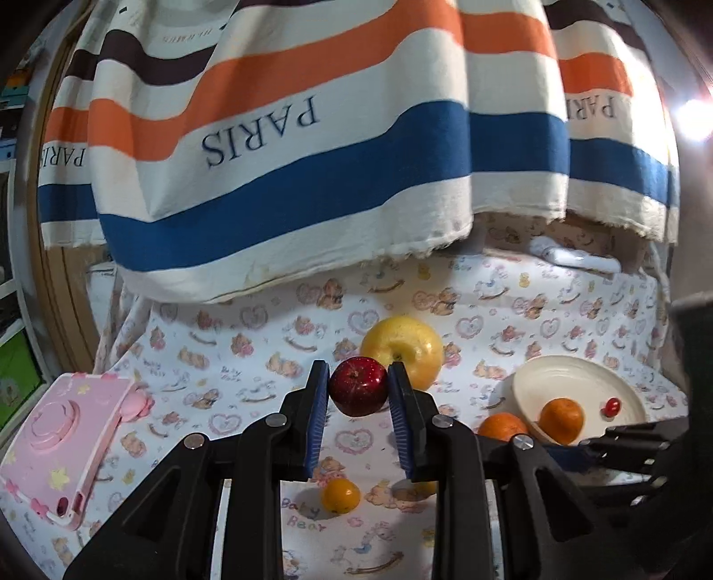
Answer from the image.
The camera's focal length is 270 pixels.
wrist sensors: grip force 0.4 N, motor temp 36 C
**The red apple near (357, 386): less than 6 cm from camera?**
No

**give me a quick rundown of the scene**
Several round fruit-like items in yellow, orange and red sit around a table covered in a printed white sheet, some of them on a pale plate at right. A pink toy-like item lies at left, and a striped cloth hangs over the top of the view.

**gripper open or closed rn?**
It's closed on a shiny round red object.

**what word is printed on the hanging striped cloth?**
PARIS, upside down

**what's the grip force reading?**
0.4 N

